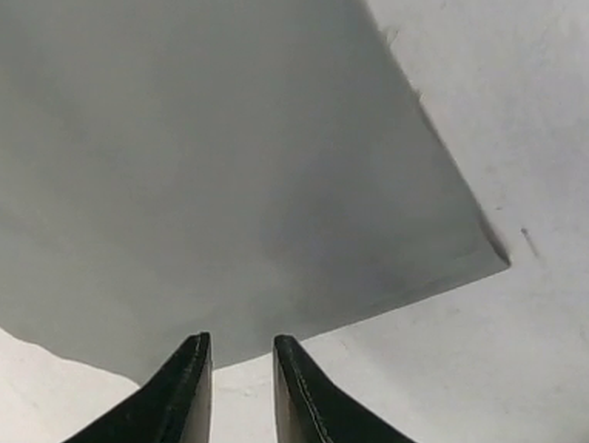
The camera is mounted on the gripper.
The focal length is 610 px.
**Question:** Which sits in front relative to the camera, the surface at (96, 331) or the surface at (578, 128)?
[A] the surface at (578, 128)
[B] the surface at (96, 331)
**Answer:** A

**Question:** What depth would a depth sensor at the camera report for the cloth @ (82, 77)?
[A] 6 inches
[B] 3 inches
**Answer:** A

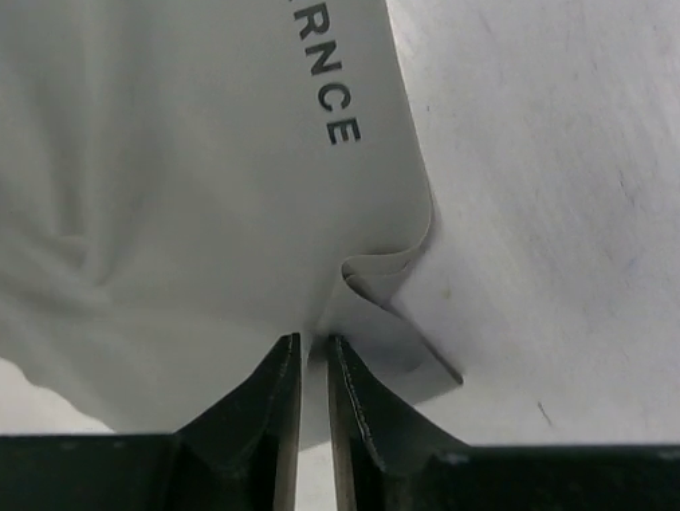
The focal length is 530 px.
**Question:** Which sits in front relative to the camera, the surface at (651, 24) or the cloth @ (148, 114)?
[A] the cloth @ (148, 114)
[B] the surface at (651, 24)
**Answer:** B

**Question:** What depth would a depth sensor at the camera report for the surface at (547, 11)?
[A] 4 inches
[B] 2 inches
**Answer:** A

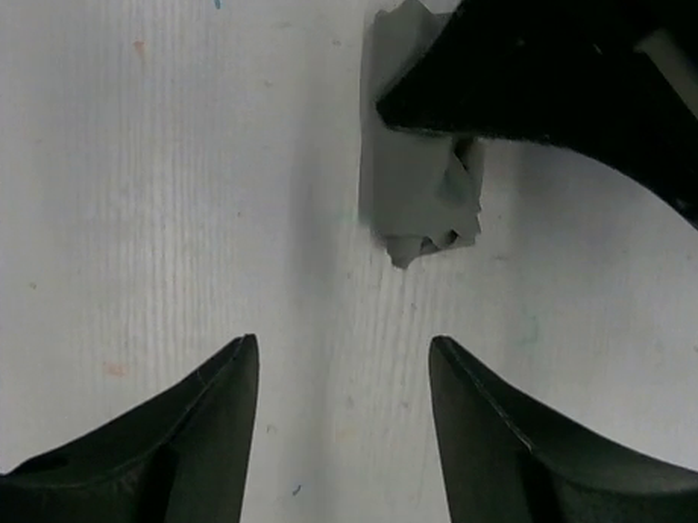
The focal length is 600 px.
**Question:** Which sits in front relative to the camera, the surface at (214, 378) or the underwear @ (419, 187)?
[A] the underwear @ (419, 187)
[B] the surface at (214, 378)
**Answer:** B

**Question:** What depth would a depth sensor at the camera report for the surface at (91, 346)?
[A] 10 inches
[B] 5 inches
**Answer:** A

